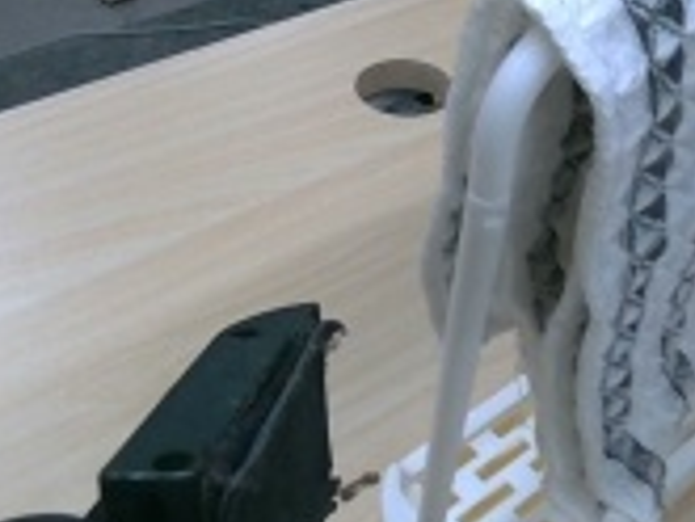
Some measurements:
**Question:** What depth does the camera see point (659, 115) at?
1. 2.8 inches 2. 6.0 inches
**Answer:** 2

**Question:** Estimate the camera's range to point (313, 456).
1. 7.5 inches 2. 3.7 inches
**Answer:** 2

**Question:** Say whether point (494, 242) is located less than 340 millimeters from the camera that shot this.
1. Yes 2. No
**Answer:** 1

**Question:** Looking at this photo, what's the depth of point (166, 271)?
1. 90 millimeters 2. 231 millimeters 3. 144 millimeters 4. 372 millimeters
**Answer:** 4

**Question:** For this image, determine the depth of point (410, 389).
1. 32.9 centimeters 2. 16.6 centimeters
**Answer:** 1

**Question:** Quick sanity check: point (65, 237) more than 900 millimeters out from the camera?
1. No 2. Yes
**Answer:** 1

